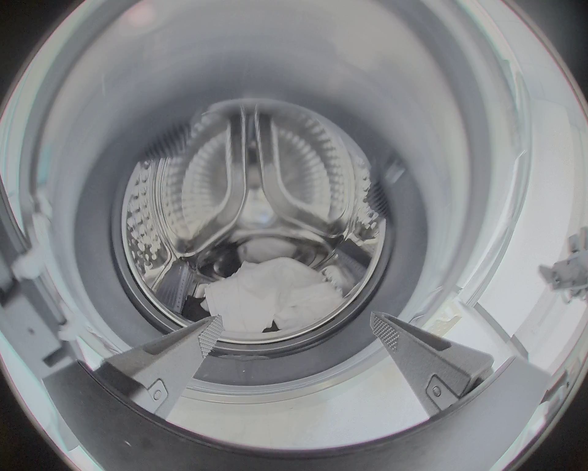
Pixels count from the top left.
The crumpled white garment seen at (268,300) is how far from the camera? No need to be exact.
I'd say 32 cm.

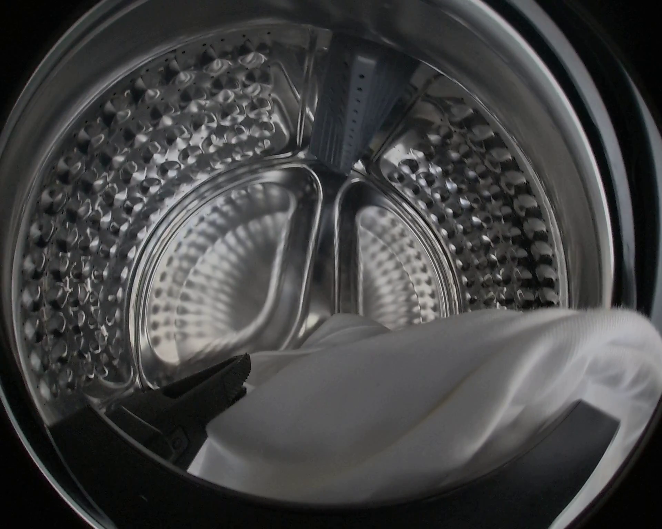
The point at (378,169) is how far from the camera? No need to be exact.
I'd say 20 cm.

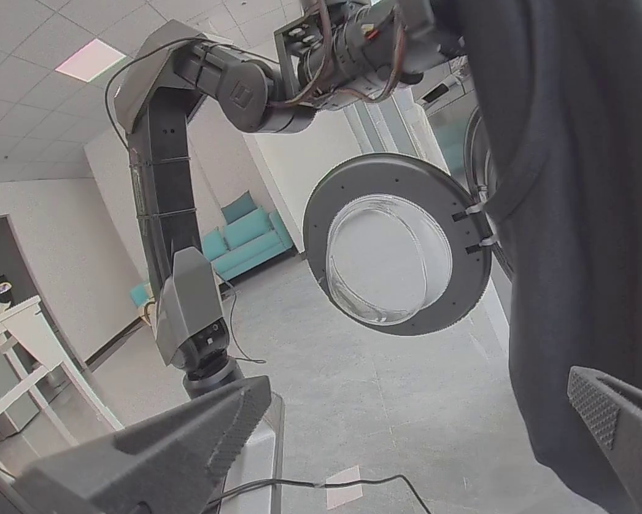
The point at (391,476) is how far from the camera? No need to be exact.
I'd say 71 cm.

